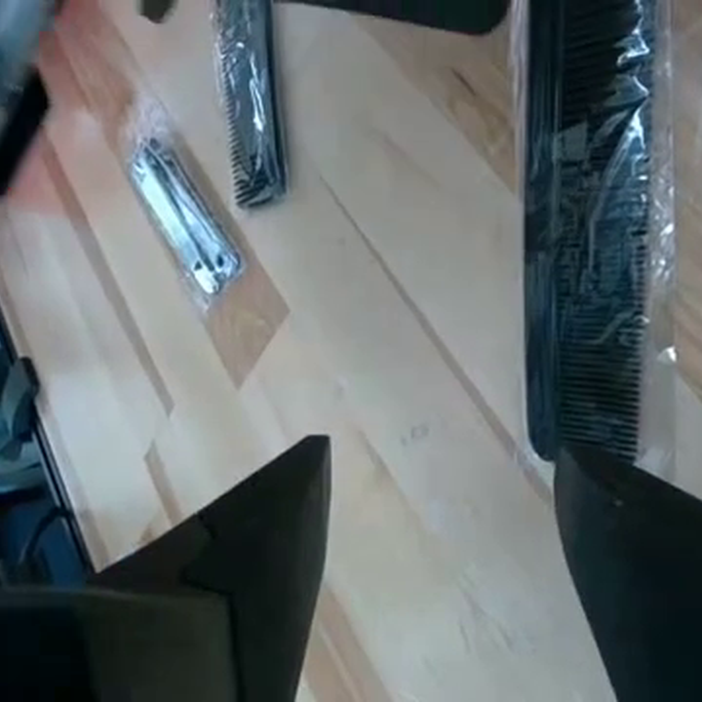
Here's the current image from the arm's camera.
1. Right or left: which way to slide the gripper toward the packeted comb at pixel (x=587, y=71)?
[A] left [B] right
B
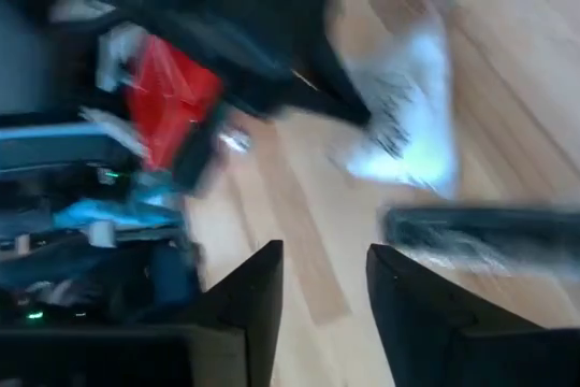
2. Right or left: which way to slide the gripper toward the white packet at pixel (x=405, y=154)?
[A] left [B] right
B
